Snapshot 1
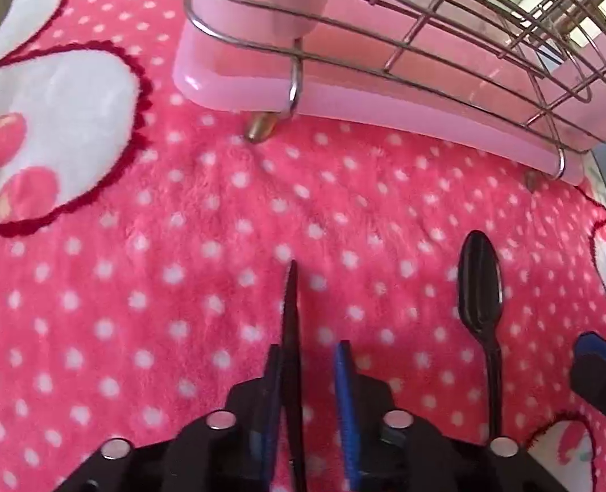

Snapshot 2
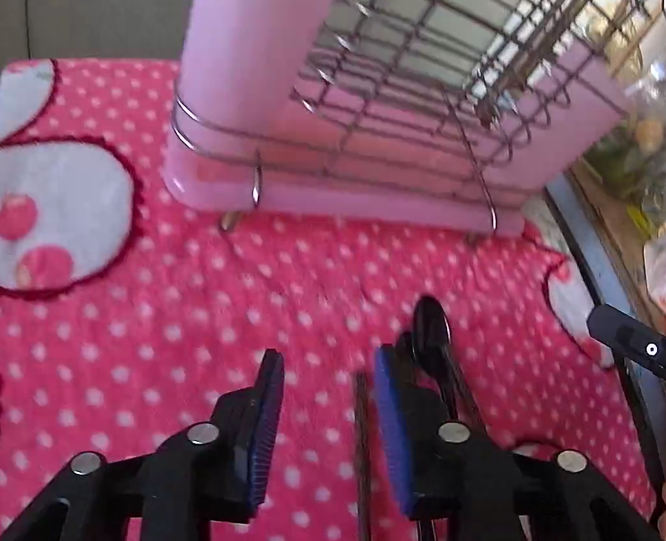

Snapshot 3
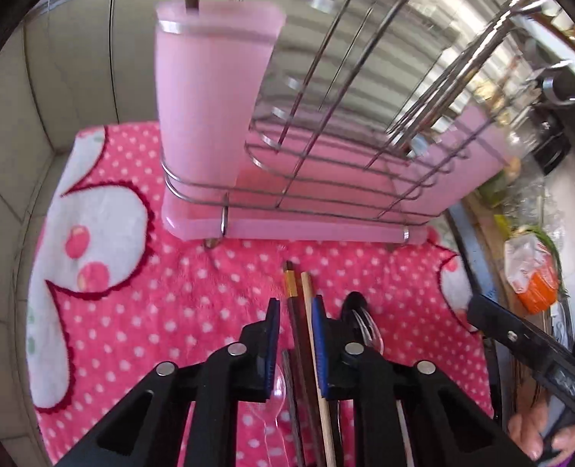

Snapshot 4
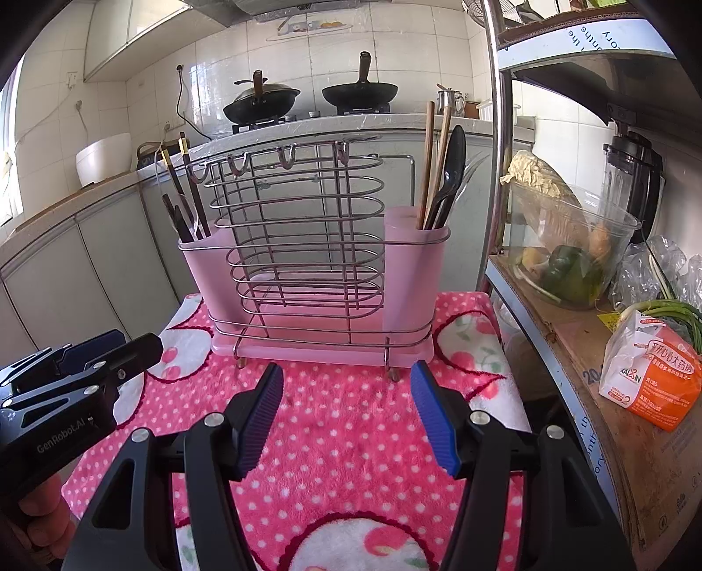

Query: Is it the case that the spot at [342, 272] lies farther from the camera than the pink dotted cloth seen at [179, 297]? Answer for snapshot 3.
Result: yes
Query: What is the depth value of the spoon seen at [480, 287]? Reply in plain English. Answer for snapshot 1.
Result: Maybe 15.4 cm.
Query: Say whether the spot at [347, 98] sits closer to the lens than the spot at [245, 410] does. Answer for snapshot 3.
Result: no
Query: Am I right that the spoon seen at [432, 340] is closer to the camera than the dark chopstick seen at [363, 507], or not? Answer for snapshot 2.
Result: no
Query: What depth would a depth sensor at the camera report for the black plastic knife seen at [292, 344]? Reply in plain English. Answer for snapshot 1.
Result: 12.5 cm or so.
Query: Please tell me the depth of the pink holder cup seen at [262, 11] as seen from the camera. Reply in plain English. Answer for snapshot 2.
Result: Somewhere near 12.8 cm.
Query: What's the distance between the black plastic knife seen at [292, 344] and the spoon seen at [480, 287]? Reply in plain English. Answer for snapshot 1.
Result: It's about 9.5 cm.
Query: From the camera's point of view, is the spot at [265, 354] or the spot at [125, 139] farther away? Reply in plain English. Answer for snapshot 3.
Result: The spot at [125, 139] is the farther one.
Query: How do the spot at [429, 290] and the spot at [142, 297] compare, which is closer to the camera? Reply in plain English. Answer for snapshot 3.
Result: That would be the spot at [142, 297].
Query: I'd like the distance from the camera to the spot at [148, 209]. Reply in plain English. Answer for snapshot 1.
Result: Somewhere near 13.0 cm.
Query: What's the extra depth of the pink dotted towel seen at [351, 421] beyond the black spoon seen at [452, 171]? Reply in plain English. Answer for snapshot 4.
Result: 7.8 cm, approximately.
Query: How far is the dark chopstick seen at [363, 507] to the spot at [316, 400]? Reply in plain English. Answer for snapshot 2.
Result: About 6.1 cm, straight-line.
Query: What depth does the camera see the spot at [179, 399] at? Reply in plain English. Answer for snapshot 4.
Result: 27.1 cm from the camera.
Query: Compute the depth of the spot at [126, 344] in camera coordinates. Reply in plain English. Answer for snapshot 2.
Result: Approximately 17.0 cm.
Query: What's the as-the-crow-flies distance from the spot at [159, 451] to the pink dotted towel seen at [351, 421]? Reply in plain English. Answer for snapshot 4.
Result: Straight line: 21.1 cm.
